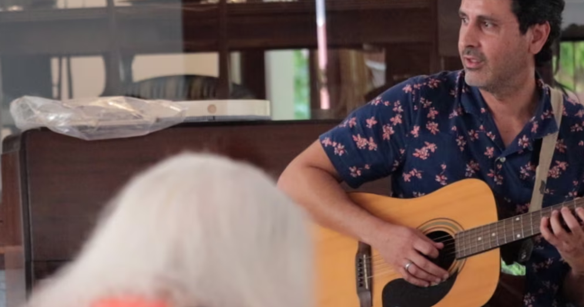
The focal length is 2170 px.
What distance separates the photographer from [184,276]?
7.06ft

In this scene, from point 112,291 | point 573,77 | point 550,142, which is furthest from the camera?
point 573,77

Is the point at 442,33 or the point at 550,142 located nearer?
the point at 550,142

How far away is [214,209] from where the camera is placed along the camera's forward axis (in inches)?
86.7

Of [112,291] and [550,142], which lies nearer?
[112,291]

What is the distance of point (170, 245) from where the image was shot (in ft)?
7.09

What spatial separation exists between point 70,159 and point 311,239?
3260mm

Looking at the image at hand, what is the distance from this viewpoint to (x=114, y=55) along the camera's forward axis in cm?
667

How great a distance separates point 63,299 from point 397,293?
8.10 ft

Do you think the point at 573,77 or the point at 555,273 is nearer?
the point at 555,273

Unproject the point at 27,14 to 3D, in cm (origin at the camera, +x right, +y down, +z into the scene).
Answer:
(-82, -43, 670)

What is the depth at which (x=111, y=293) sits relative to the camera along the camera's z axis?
219 centimetres

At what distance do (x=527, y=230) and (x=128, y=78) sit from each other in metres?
2.50

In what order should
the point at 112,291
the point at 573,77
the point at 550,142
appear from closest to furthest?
the point at 112,291 < the point at 550,142 < the point at 573,77

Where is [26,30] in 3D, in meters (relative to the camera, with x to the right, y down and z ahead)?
(-0.82, -0.38, 6.71)

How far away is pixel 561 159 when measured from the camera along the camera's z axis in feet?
15.4

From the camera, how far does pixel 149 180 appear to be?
2.30m

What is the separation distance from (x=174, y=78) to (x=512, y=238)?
2.37 m

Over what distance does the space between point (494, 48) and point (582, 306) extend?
597 millimetres

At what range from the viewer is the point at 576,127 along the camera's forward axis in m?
4.75

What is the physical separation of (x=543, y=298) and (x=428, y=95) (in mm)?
553

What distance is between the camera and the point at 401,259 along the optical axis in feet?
15.3

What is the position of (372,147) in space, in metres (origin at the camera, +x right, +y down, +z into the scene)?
(0.19, -0.01, 4.98)
